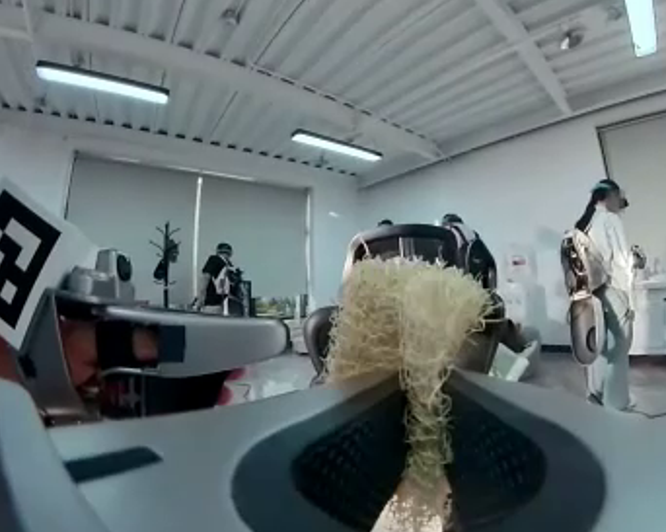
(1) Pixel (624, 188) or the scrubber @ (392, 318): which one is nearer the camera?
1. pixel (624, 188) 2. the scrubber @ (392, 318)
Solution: 2
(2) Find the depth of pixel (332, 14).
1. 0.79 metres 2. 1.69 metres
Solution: 2
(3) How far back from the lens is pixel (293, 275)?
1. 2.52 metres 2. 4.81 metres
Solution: 2
